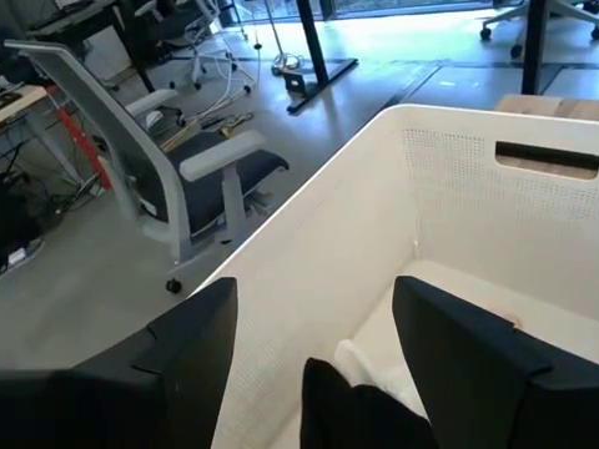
What distance separates point (x=396, y=170) from the camera?
=> Approx. 44.5 cm
What distance separates point (x=281, y=119) from the camera?
=> Approx. 278.2 cm
What distance separates point (x=177, y=20) from the camera?
=> Approx. 346.3 cm
What distance separates point (x=165, y=176) from the camera?
=> Approx. 111.5 cm
What distance separates point (x=493, y=136) from the camera?
=> Approx. 37.6 cm
What distance separates point (x=261, y=205) from the camera?
=> Approx. 148.1 cm
Roughly how far is point (x=564, y=193) from point (x=261, y=205) in the actual scene?
=> Approx. 117.8 cm
